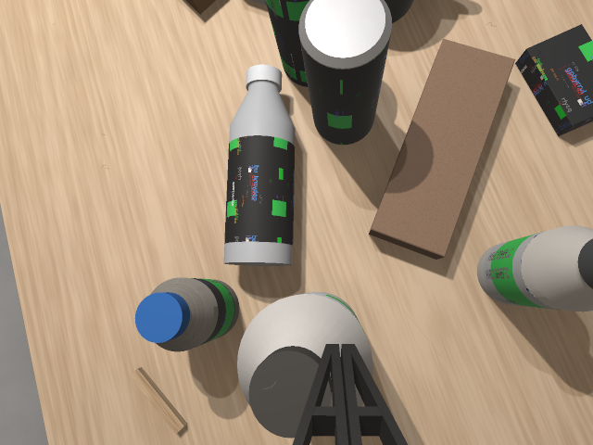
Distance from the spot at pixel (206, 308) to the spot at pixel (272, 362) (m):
0.132 m
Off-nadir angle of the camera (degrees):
11 deg
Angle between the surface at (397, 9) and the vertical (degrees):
3 deg
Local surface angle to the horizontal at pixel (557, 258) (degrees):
68 deg
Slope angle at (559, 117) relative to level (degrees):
90 deg
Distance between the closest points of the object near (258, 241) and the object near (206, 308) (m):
0.016 m
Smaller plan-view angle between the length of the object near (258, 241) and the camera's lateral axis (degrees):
89 deg
